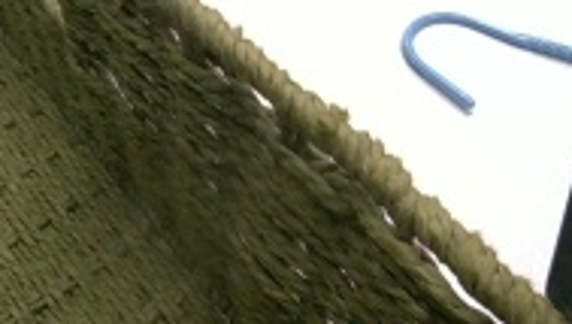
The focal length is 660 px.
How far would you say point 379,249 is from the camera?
0.110 m

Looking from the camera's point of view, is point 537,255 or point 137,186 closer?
point 137,186

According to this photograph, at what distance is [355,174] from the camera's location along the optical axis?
0.351 ft

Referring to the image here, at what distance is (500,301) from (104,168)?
18.0 cm

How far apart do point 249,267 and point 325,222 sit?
53 mm

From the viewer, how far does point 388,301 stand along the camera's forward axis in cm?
11.6

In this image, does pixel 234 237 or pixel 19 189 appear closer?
pixel 234 237

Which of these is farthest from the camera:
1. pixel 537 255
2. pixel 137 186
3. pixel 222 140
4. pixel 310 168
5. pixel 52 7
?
pixel 537 255

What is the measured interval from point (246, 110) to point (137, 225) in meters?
0.119

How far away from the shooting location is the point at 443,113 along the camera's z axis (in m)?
0.291

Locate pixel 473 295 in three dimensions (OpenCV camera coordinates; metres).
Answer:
(0.027, 0.019, 0.097)

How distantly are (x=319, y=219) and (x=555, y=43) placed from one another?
24.2 centimetres

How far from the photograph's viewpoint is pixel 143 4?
0.139 metres

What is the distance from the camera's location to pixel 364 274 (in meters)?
0.119

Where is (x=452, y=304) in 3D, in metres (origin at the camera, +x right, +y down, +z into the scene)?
(0.025, 0.022, 0.100)

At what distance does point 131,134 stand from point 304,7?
153 mm

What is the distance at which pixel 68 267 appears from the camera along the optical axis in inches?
8.52

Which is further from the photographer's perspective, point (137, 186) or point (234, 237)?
point (137, 186)

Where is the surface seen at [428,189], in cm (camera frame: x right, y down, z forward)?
(5.4, 1.1, 26.3)

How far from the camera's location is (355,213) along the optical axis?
11.0cm

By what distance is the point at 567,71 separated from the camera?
0.320 metres

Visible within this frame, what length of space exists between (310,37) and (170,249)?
130mm

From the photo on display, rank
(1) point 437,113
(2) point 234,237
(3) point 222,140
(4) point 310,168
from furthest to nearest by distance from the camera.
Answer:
(1) point 437,113, (2) point 234,237, (3) point 222,140, (4) point 310,168
